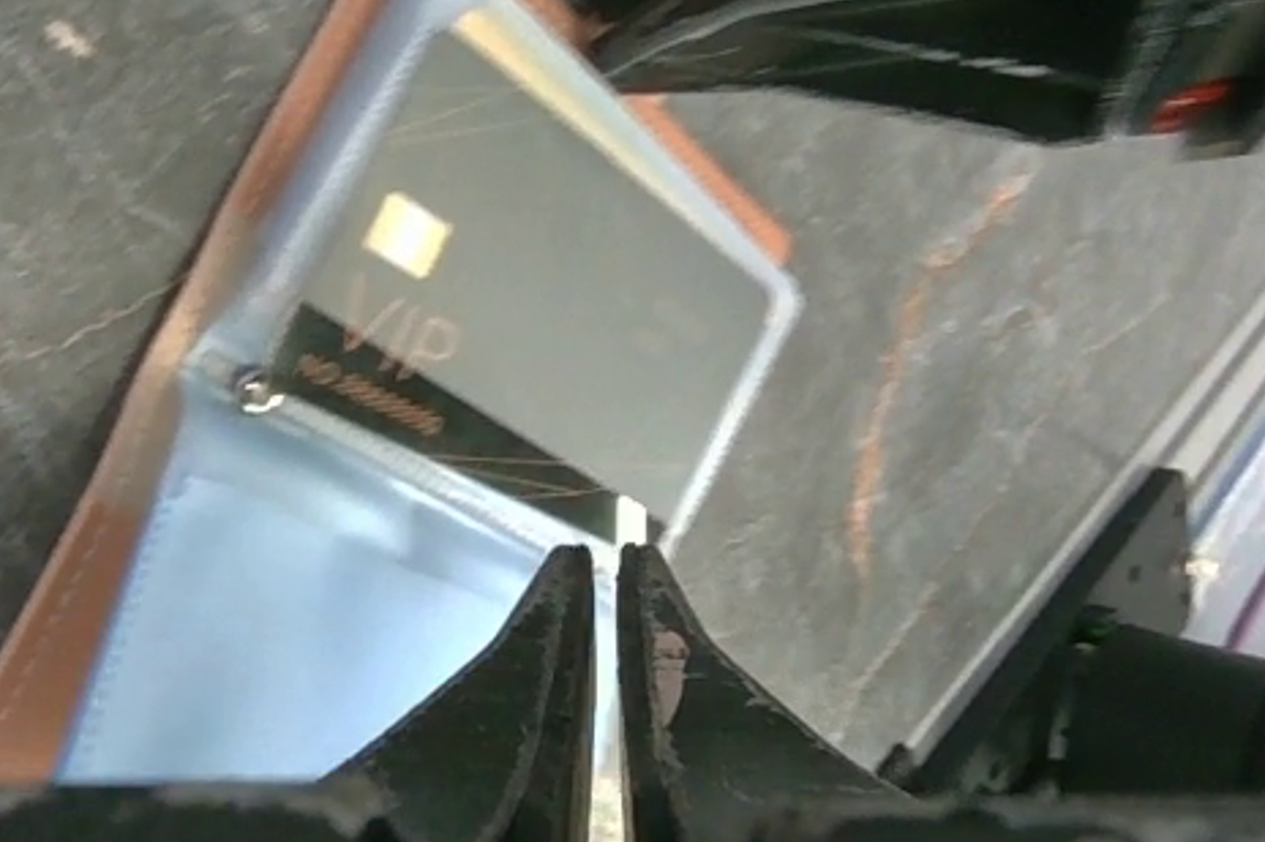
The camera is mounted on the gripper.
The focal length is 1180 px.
Q1. How far should the jaws open to grab the black VIP card @ (x=530, y=325) in metres?
A1. 0.053

